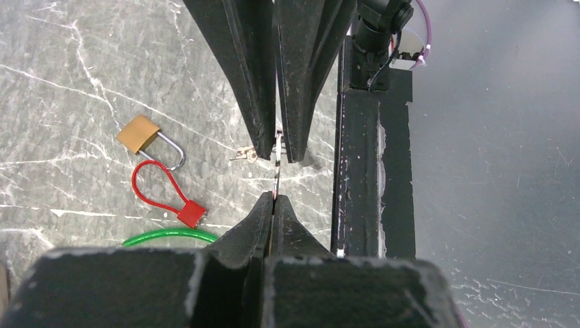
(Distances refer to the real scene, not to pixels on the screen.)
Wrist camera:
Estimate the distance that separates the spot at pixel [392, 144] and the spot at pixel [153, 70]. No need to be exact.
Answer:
44 centimeters
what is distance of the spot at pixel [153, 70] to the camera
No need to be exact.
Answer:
53 centimeters
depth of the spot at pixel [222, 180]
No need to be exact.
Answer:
47 centimeters
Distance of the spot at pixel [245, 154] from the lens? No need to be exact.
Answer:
49 centimeters
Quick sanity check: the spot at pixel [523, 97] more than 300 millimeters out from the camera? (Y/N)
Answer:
Y
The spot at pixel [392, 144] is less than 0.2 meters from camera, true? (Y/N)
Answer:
N
